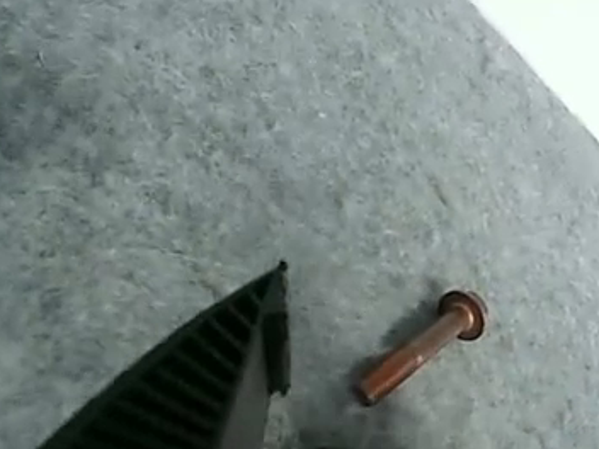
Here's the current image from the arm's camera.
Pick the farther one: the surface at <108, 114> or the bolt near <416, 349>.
The bolt near <416, 349>
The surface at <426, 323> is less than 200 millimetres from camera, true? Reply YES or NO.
NO
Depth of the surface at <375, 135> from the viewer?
319 millimetres
